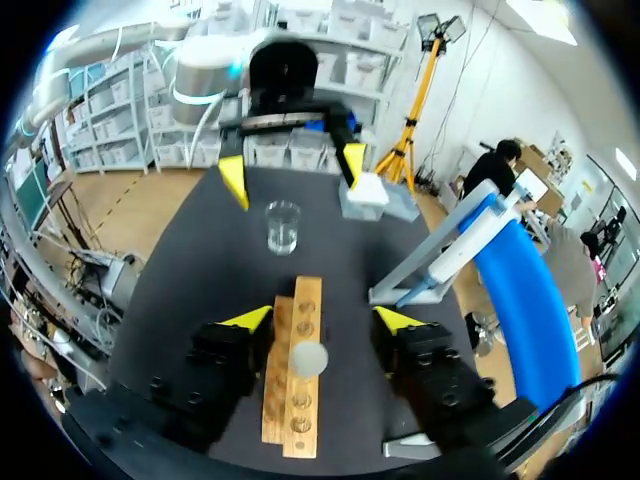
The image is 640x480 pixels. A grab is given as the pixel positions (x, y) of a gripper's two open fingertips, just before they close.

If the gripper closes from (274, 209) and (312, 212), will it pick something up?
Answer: No

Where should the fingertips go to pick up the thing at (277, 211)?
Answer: [[260, 224], [303, 225]]

